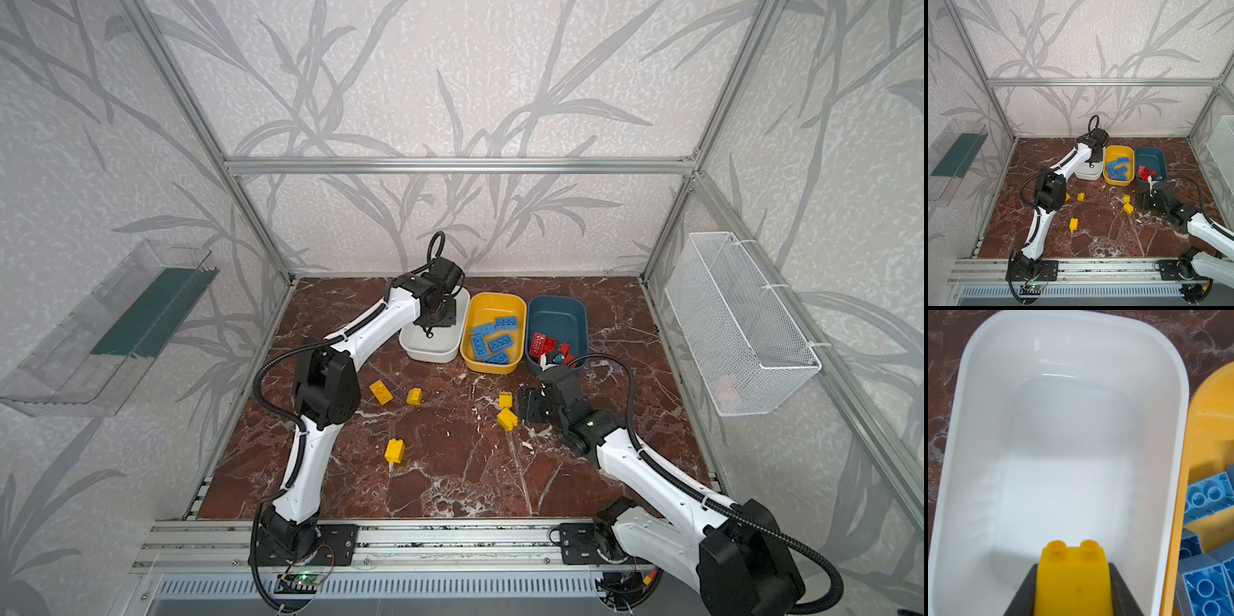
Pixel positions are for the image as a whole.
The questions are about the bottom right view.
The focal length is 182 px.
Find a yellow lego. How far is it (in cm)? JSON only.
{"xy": [1073, 590], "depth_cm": 7.3}
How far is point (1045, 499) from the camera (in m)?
0.19
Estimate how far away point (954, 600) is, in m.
0.14
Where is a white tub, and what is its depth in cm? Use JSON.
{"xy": [956, 478], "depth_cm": 13.5}
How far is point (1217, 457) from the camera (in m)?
0.18
